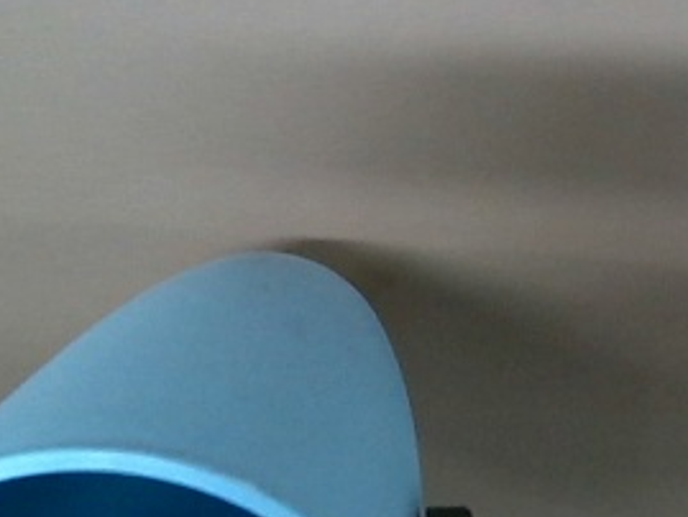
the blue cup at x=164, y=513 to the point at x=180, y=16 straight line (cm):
10.8
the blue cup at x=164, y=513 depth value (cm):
20.4
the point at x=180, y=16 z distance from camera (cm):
22.9
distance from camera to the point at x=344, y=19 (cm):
22.4
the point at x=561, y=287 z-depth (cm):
24.2
